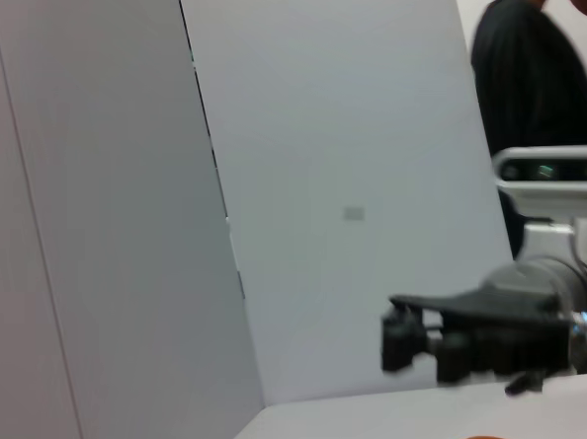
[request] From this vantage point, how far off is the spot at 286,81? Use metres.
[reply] It's 0.927 metres away.
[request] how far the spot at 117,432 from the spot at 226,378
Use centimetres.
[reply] About 24.5 centimetres apart.
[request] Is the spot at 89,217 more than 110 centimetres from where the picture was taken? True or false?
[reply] False
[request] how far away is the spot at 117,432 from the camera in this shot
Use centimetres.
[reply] Looks like 60.6 centimetres.
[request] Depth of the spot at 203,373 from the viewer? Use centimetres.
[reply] About 78.4 centimetres from the camera.
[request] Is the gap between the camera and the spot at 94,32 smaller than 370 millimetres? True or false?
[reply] False
